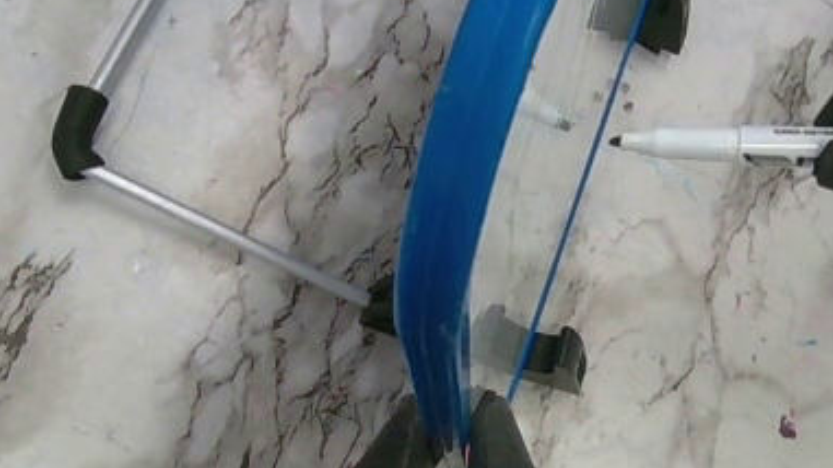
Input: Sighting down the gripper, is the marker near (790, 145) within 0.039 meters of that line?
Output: no
